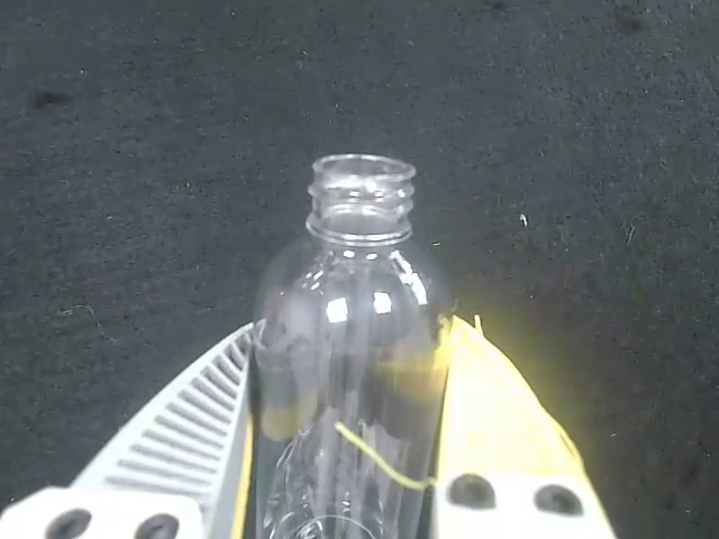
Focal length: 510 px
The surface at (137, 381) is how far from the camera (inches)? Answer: About 8.6 in.
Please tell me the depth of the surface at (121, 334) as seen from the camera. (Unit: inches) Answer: About 8.6 in.
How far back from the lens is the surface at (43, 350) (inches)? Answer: About 8.5 in.
